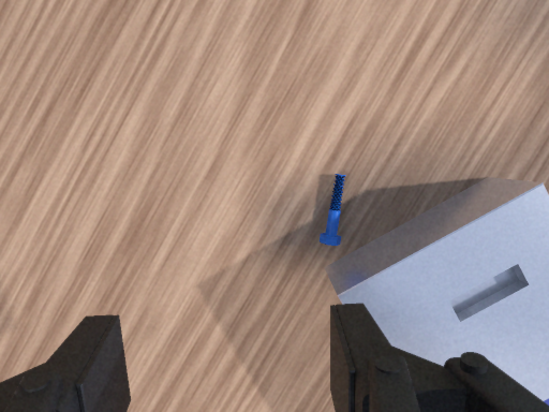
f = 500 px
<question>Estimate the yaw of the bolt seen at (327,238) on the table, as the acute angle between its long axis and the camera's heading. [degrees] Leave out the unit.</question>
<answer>12</answer>
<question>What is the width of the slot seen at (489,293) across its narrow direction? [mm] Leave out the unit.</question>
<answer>9</answer>
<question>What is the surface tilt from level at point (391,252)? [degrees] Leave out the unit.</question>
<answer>90</answer>
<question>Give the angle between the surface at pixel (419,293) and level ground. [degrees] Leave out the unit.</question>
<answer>0</answer>
